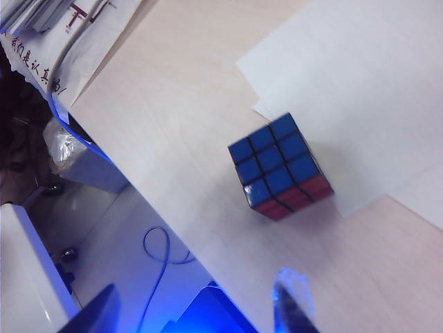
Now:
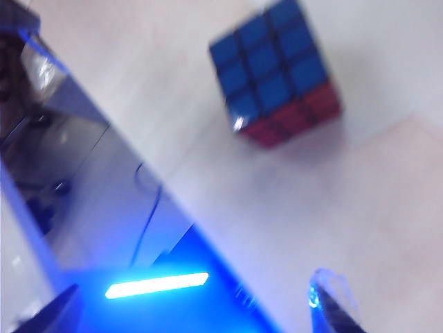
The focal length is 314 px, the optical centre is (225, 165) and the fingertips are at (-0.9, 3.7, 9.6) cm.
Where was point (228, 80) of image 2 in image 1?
[243, 171]
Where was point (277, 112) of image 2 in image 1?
[281, 194]
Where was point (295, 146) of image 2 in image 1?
[296, 218]
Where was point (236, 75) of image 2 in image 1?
[249, 167]
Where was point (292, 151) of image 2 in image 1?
[294, 222]
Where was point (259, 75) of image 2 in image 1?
[267, 170]
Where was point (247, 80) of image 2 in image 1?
[258, 172]
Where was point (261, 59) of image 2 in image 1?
[268, 158]
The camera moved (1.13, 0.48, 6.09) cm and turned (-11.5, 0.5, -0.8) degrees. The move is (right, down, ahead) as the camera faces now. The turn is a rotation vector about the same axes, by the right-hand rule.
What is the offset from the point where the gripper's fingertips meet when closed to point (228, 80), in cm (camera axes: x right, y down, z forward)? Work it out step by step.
In image 1: (243, 171)
Lens distortion: small
Corrected for the turn = (243, 171) rotated by (11.5, -0.5, 0.8) degrees = (241, 108)
Parallax in y = 108 - 80 = 28 px
Pixels from centre = 108 - 165 = -57 px
Depth = (focal length × move down - pixels from centre × move ahead) / parallax = (314 × 0.48 - (-57) × 6.09) / 28 = (150.72 - (-347.13)) / 28 = 497.85 / 28 = 17.8 cm
Right of the camera = (x - centre x) × depth / focal length = (228 - 225) × 17.8 / 314 = 0.2 cm
Down from the camera = (y - centre y) × depth / focal length = (80 - 165) × 17.8 / 314 = -4.8 cm
From the fingertips = (right, down, depth) - fingertips = (0.2, -4.8, 17.8) - (-0.9, 3.7, 9.6) = (1.1, -8.5, 8.2) cm
Is that point where the fingertips would close? no
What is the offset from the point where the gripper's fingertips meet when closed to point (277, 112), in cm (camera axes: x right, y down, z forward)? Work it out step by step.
In image 1: (281, 194)
Lens distortion: small
Corrected for the turn = (281, 194) rotated by (11.5, -0.5, 0.8) degrees = (278, 132)
Parallax in y = 132 - 112 = 20 px
Pixels from centre = 132 - 165 = -33 px
Depth = (focal length × move down - pixels from centre × move ahead) / parallax = (314 × 0.48 - (-33) × 6.09) / 20 = (150.72 - (-200.97)) / 20 = 351.69 / 20 = 17.6 cm
Right of the camera = (x - centre x) × depth / focal length = (277 - 225) × 17.6 / 314 = 2.9 cm
Down from the camera = (y - centre y) × depth / focal length = (112 - 165) × 17.6 / 314 = -3.0 cm
From the fingertips = (right, down, depth) - fingertips = (2.9, -3.0, 17.6) - (-0.9, 3.7, 9.6) = (3.8, -6.7, 8.0) cm
Is that point where the fingertips would close? no
